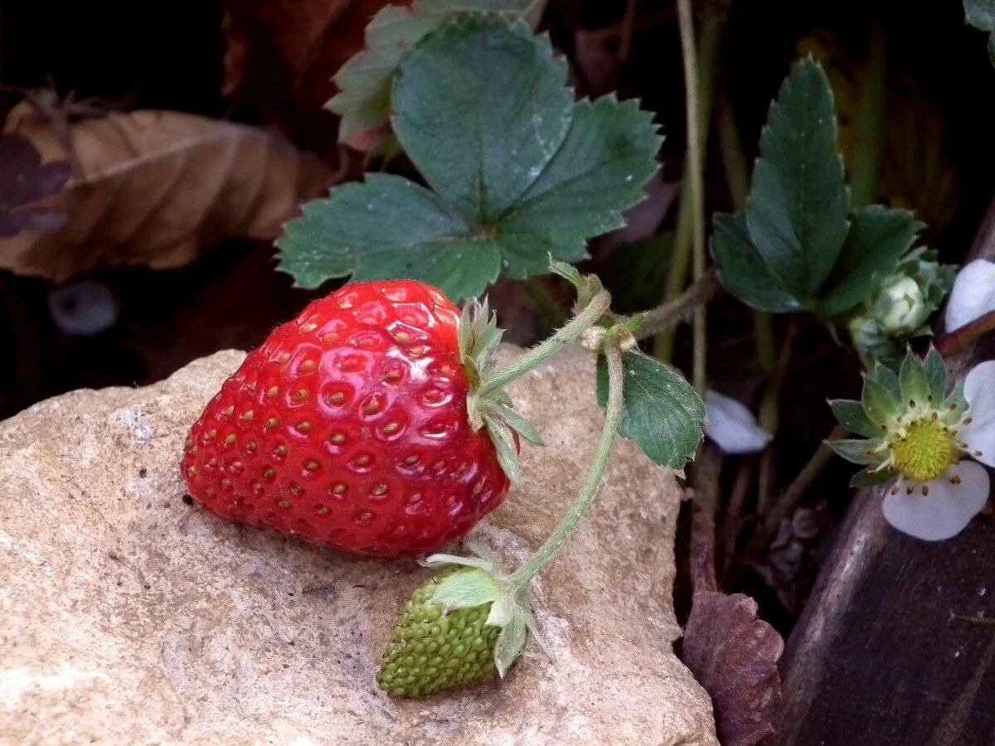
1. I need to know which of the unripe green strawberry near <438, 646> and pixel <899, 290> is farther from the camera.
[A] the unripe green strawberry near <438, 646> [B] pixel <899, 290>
B
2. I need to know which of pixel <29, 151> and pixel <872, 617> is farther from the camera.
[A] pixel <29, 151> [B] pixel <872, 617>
A
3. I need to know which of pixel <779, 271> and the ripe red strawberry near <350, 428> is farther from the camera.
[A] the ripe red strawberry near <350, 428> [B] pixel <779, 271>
B
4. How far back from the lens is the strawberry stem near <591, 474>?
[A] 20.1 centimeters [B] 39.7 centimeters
A
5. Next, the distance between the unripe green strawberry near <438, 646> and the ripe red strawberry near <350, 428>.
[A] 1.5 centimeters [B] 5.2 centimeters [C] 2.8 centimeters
C
